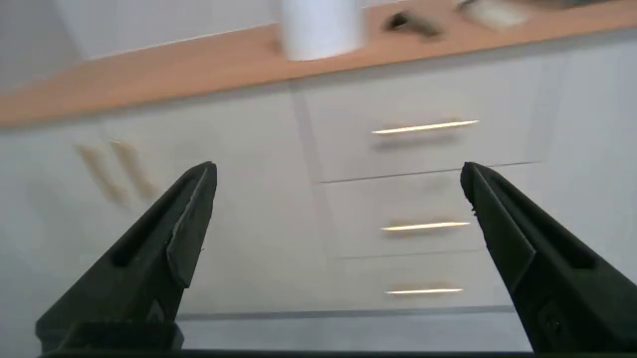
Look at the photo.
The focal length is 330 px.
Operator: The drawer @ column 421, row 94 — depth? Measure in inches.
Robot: 20.7 inches
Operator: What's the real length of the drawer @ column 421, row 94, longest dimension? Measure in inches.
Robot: 14.4 inches
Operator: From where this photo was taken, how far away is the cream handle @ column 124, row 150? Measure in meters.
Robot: 0.635 meters
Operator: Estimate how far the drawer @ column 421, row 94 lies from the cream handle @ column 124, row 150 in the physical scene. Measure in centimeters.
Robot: 56.3 centimeters
